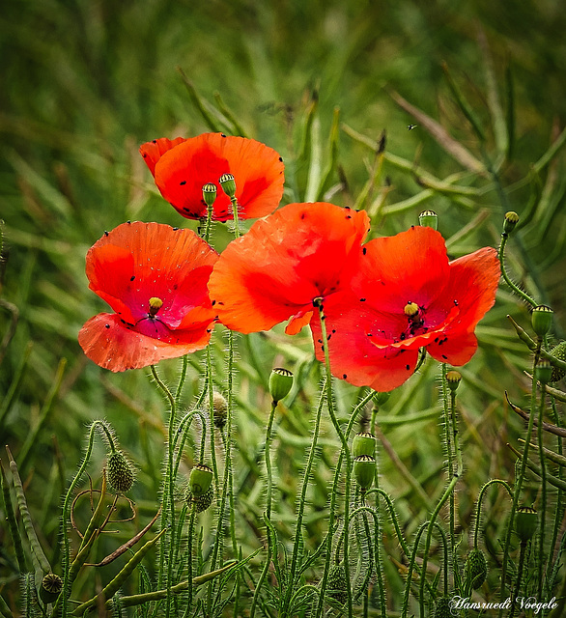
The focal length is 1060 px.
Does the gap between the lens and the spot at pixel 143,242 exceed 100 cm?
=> No.
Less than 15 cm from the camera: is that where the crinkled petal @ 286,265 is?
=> No.
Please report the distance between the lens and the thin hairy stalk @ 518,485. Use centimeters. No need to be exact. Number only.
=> 35
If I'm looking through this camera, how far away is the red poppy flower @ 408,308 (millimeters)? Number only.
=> 380
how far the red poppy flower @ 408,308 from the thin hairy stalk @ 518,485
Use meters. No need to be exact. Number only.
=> 0.07
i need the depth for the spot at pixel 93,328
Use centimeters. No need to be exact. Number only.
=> 38
